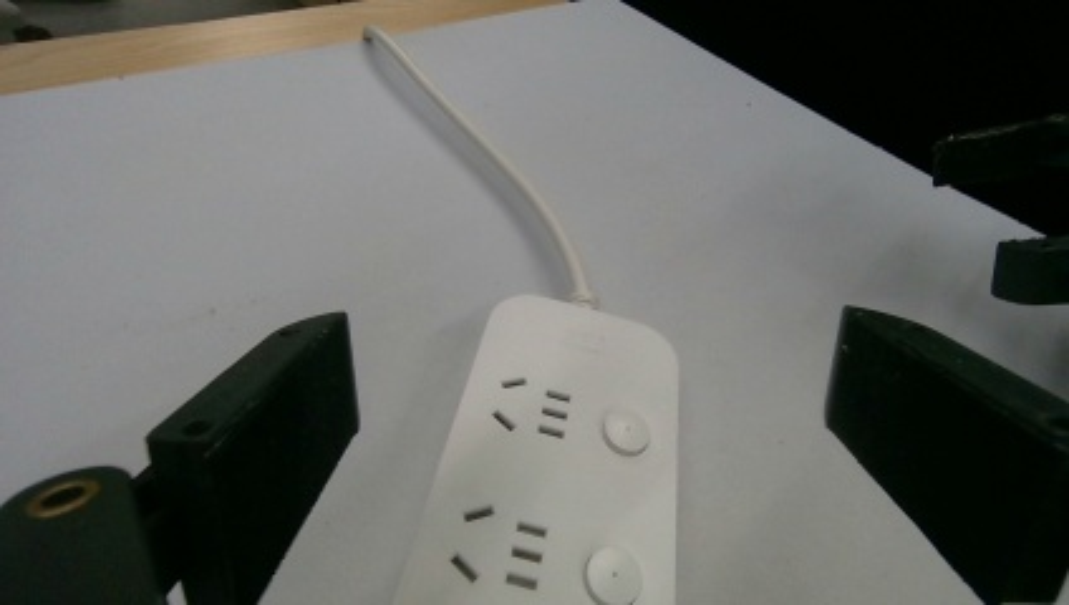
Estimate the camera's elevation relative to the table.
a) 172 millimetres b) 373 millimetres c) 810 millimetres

a

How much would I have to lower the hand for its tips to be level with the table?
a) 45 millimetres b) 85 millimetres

b

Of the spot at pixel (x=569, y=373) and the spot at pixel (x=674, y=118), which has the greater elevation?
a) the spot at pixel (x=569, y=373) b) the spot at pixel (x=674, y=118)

a

